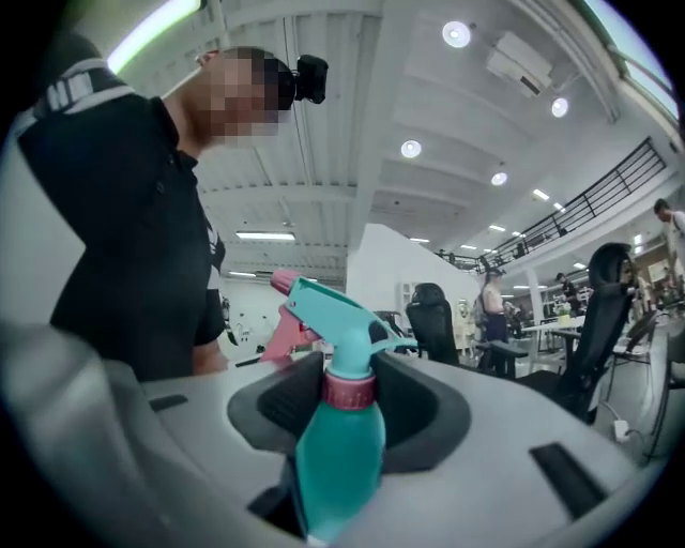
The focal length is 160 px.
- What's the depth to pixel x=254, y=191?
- That's 192.8 cm.
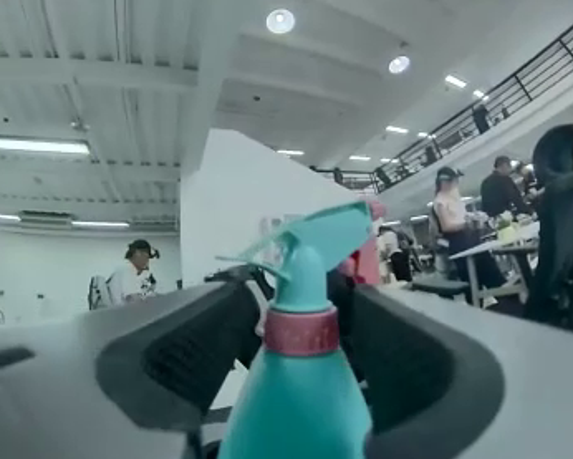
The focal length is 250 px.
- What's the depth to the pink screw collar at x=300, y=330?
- That's 10.5 cm.
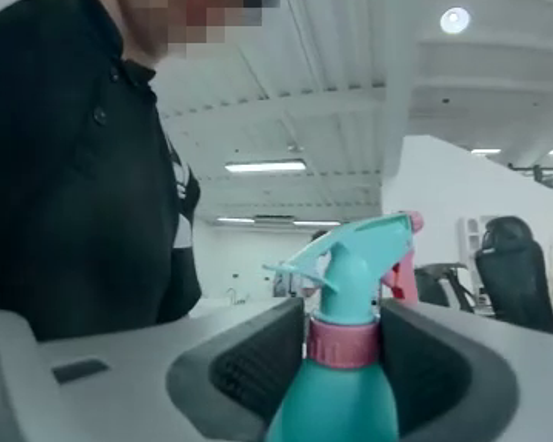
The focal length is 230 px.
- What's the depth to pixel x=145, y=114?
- That's 33.1 cm.
